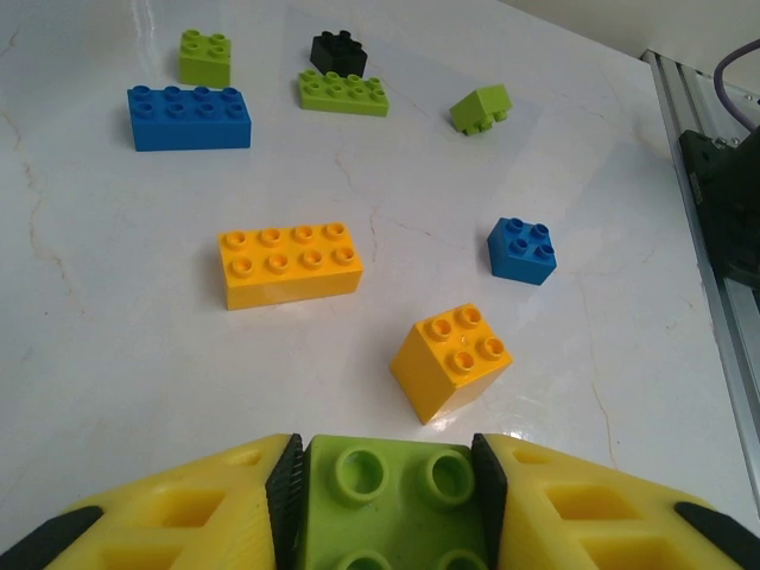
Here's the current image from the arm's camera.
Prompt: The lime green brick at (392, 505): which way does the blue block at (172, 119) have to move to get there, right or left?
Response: Right

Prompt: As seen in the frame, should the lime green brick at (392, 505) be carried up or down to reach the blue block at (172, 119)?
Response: Up

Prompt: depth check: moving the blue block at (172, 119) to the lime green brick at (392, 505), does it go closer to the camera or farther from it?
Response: Closer

